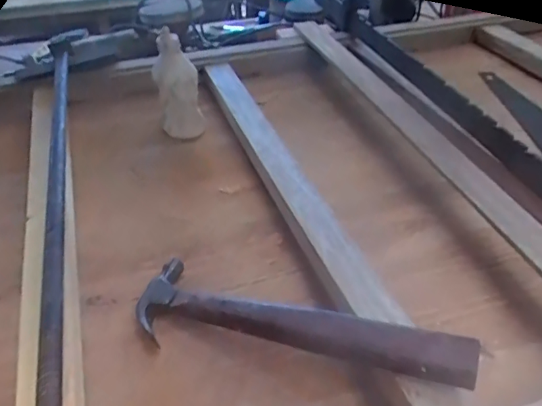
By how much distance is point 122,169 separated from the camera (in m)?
0.719

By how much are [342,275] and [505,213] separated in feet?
0.664

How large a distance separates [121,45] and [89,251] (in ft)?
2.398

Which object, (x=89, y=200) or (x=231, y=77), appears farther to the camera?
(x=231, y=77)

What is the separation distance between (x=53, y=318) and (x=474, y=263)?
45.5cm

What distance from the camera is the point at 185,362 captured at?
464 millimetres

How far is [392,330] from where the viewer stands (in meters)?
0.387

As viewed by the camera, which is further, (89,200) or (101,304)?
(89,200)

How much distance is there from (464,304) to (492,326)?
3.7 cm

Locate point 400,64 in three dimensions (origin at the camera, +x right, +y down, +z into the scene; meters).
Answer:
(0.227, -0.242, 0.829)

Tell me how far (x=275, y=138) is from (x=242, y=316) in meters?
0.324

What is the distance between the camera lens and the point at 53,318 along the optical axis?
41.6 centimetres

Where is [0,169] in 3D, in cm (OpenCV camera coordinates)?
(-40.3, -5.0, 70.7)

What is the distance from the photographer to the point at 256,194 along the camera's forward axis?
0.667 m

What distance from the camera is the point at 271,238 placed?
59.6 centimetres

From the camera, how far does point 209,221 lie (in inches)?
24.64

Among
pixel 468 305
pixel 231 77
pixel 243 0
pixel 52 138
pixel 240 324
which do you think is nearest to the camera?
pixel 240 324

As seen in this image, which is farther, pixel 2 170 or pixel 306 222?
pixel 2 170

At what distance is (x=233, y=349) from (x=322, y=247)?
0.139 metres

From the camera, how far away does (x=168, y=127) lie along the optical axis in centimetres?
77.6

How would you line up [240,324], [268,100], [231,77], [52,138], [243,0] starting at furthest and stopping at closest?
[243,0] → [268,100] → [231,77] → [52,138] → [240,324]

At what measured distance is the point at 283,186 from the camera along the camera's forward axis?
1.952ft

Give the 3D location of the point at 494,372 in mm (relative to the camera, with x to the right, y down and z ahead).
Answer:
(215, 163, 455)
